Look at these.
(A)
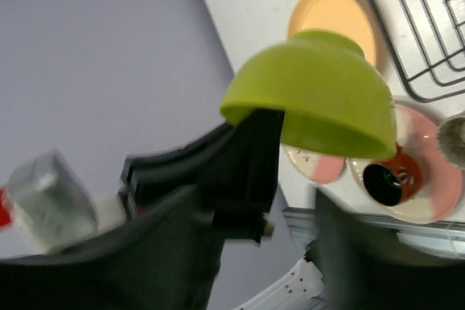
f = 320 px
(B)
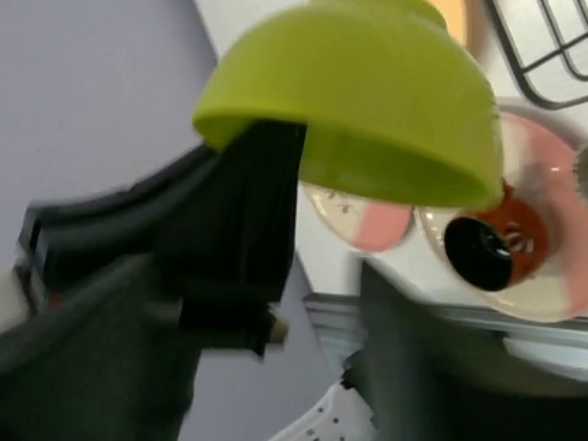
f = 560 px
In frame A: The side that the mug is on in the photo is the right.
